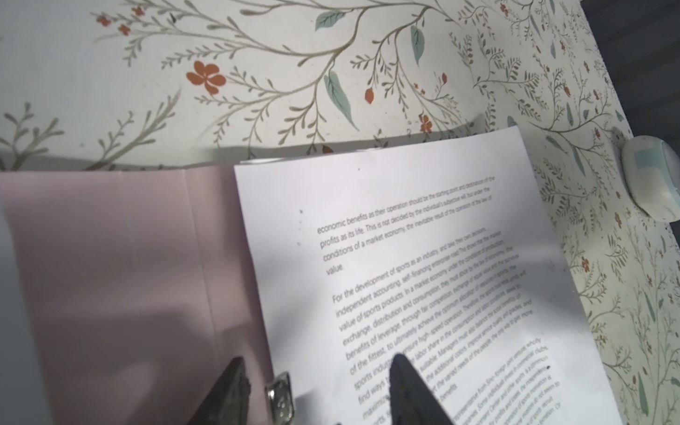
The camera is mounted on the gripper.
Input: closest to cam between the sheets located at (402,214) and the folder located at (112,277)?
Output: I'd say the folder.
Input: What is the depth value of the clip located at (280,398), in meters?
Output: 0.111 meters.
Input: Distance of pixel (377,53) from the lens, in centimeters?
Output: I'd say 19.4 centimeters.
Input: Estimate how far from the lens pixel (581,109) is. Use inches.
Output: Maybe 15.7 inches.
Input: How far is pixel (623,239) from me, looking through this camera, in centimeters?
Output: 37.8 centimeters from the camera.
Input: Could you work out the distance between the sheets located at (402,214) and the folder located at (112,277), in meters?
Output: Roughly 0.127 meters.
